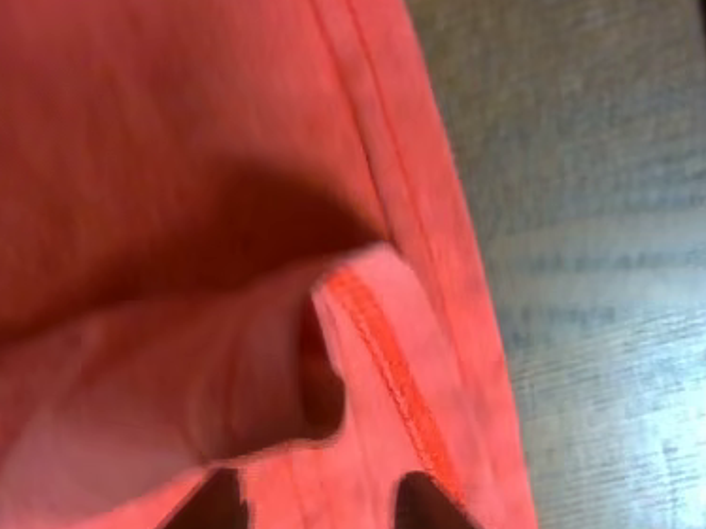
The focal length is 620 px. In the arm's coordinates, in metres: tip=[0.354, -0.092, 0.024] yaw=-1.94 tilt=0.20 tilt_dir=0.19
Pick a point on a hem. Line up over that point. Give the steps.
Hem: at (361, 392)
Where the gripper would land: (333, 412)
Gap right in the image ≈ 0.006 m
Gap up in the image ≈ 0.004 m
Image right, in the arm's axes = (cos(yaw), sin(yaw)) = (cos(-1.94), sin(-1.94)) = (-0.361, -0.933)
Image up, in the arm's axes = (-sin(yaw), cos(yaw)) = (0.933, -0.361)
Move = gap right × image right + gap up × image up = 0.006 × (-0.361, -0.933) + 0.004 × (0.933, -0.361) = (0.002, -0.007) m
Target = tip + move = (0.354, -0.092) + (0.002, -0.007) = (0.356, -0.099) m
Distance to move = √(0.002² + (-0.007)²) = 0.007 m
Lined up to begin with (within 0.02 m)? 0.007 < 0.02, so yes
